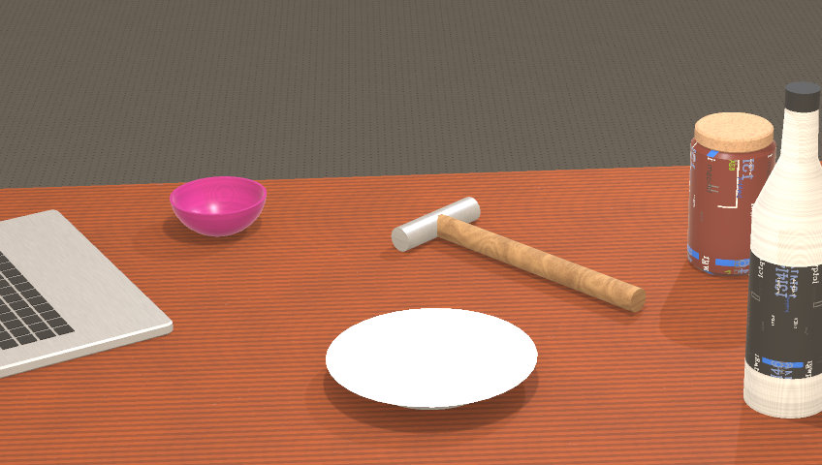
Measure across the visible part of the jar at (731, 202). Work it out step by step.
Actual size: about 16.7 cm
Edges: (729, 276), (734, 113)
Size in the image = sqrt((734 - 729)^2 + (276 - 113)^2) = 163 px
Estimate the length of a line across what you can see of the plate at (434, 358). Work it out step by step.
Actual size: about 19.5 cm
Edges: (326, 358), (536, 358)
Size in the image = 536 - 326 = 210 px
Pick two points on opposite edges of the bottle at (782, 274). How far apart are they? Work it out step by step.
Actual size: about 26.2 cm
Edges: (782, 132), (782, 418)
Size in the image = 418 - 132 = 286 px
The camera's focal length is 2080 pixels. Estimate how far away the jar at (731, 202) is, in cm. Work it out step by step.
Distance from the camera = focal length * actual size / size in the image = 2080 * 16.7 / 163 = 213.1 cm
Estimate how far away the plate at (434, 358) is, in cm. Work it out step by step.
Distance from the camera = focal length * actual size / size in the image = 2080 * 19.5 / 210 = 193.1 cm
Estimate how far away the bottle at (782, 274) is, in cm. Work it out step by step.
Distance from the camera = focal length * actual size / size in the image = 2080 * 26.2 / 286 = 190.5 cm
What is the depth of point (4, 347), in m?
1.994
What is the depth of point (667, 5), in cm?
528.2
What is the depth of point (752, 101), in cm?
464.8
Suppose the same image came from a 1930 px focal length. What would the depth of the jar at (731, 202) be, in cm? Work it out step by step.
Distance from the camera = focal length * actual size / size in the image = 1930 * 16.7 / 163 = 197.7 cm
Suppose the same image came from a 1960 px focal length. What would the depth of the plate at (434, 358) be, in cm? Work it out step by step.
Distance from the camera = focal length * actual size / size in the image = 1960 * 19.5 / 210 = 182.0 cm
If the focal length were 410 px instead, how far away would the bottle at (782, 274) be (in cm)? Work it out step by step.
Distance from the camera = focal length * actual size / size in the image = 410 * 26.2 / 286 = 37.6 cm
